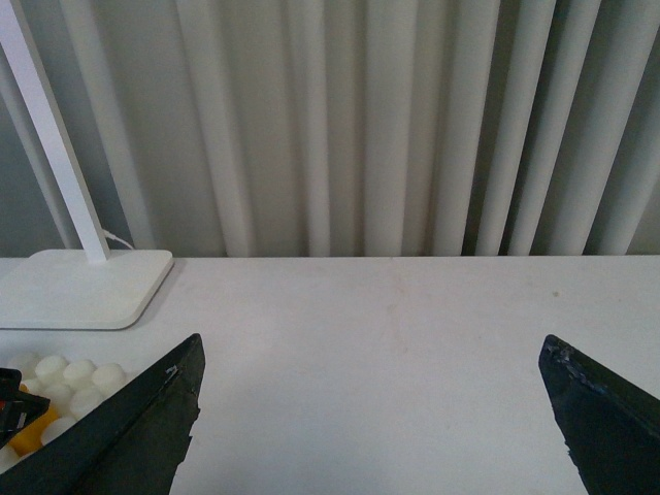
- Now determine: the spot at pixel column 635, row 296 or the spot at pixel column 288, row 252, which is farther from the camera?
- The spot at pixel column 288, row 252
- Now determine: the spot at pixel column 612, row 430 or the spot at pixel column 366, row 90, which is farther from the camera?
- The spot at pixel column 366, row 90
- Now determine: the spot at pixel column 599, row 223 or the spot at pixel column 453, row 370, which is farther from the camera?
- The spot at pixel column 599, row 223
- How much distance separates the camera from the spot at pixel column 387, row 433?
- Roughly 0.371m
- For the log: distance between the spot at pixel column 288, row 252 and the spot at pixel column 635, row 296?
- Roughly 0.513m
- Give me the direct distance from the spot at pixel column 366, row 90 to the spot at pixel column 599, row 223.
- Roughly 0.421m
